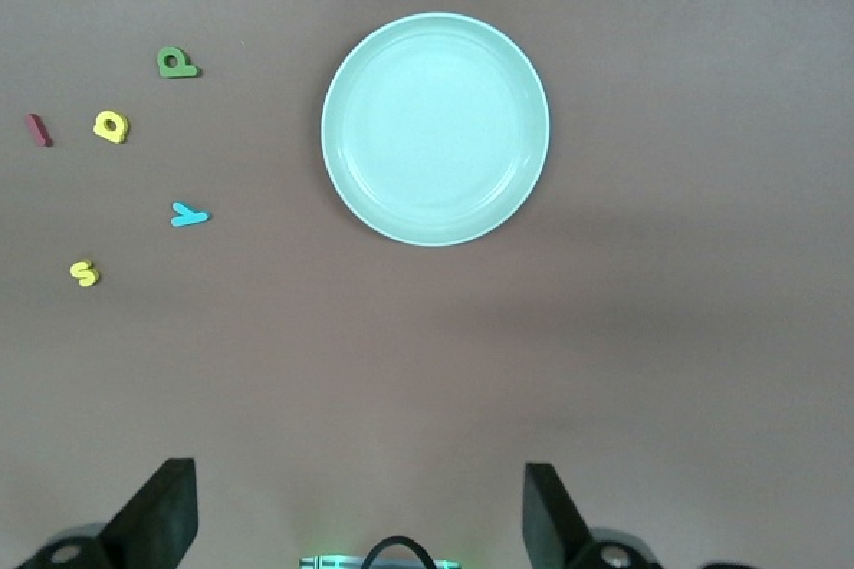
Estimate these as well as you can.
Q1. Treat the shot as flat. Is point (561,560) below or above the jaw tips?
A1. Point (561,560) appears below the jaw tips in the shot.

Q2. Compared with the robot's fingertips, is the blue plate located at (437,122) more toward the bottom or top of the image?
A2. The blue plate located at (437,122) is nearer the top of the image than the robot's fingertips.

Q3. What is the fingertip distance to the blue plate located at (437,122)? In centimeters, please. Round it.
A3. It measures 39cm.

